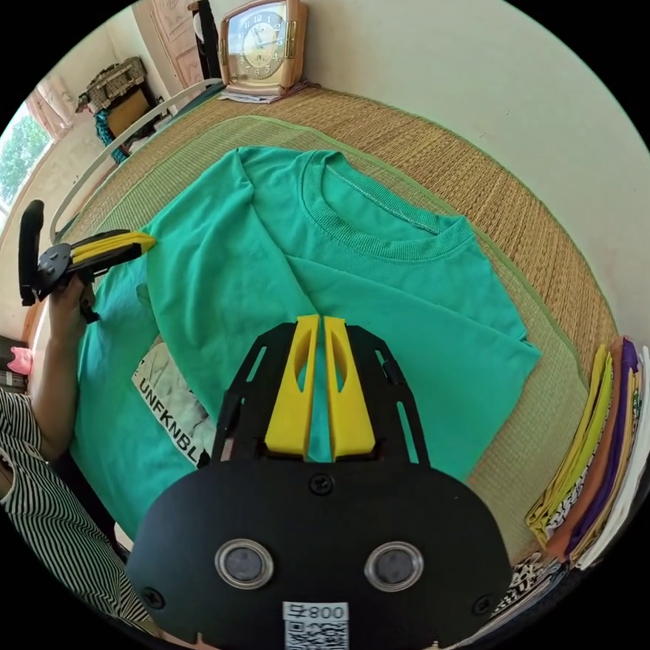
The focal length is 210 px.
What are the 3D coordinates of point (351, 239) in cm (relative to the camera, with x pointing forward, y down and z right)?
(24.5, -10.5, 3.3)

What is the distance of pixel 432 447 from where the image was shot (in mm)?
190

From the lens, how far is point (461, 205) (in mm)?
263

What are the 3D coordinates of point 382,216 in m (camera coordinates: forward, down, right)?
(0.256, -0.148, 0.079)

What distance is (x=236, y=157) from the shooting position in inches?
10.85

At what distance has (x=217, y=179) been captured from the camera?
27.4cm

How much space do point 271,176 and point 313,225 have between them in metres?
0.136

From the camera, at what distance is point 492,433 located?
0.183m

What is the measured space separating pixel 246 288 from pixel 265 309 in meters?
0.038

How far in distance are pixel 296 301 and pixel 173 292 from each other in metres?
0.171

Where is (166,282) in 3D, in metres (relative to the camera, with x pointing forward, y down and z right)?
(0.236, -0.059, -0.218)

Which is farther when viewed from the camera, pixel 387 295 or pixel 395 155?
pixel 395 155

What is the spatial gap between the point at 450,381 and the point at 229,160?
0.474 metres

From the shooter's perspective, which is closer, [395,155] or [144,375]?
[144,375]

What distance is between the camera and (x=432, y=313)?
0.724 ft

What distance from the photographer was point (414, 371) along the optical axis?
212mm

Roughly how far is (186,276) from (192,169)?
0.302 m

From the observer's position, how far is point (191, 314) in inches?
8.98

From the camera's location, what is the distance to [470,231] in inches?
8.74

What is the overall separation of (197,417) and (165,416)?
56mm

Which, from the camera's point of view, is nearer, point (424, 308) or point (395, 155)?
point (424, 308)
